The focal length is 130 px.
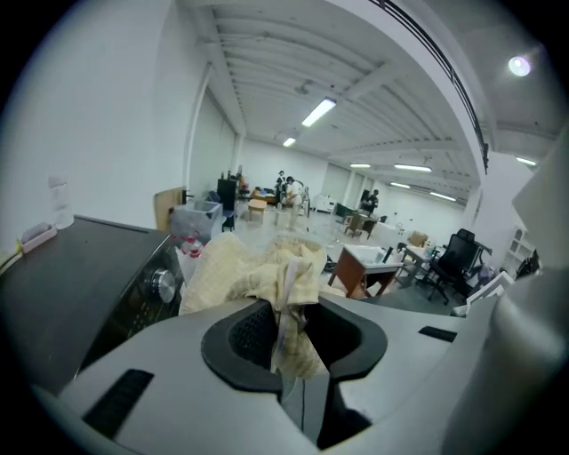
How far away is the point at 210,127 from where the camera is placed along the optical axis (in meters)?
2.055

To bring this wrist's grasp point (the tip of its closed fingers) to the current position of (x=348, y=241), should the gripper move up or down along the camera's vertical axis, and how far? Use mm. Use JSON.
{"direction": "down", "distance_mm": 374}

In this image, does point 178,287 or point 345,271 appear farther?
point 345,271

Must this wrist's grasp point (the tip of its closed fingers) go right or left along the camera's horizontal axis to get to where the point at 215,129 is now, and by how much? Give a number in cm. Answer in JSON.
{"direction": "left", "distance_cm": 160.3}

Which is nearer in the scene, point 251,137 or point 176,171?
point 176,171

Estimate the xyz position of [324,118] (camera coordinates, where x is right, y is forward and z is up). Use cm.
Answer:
(82.7, 257.2, 251.6)

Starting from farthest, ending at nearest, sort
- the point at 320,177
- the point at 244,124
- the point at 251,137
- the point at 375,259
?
1. the point at 320,177
2. the point at 251,137
3. the point at 244,124
4. the point at 375,259

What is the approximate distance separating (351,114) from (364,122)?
372 mm

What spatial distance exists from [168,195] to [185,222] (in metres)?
0.355

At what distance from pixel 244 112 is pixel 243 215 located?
2.950 meters

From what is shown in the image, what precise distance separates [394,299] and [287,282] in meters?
1.982

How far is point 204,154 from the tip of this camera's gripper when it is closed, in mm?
2996

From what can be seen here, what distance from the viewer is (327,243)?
325.4cm

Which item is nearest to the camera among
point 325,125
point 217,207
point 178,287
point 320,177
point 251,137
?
point 178,287

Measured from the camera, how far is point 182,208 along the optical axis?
1320 mm

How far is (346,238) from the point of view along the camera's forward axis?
391.6 cm

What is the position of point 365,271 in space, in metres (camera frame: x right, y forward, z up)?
(0.691, 1.088, -0.405)

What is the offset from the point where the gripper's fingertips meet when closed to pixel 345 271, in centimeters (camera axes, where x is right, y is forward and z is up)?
(58.8, 122.0, -42.3)

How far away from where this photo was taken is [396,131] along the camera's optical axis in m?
2.024

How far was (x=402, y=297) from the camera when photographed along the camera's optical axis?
4.435ft

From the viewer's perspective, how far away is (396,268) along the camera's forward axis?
122.3cm

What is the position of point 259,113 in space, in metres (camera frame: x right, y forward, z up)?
(-0.791, 2.875, 2.993)

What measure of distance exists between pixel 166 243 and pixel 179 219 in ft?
4.744

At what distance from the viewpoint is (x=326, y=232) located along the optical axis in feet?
13.038

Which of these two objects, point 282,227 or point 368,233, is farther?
point 368,233

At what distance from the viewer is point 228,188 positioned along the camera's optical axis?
263.9 cm

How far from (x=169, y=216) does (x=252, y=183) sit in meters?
4.607
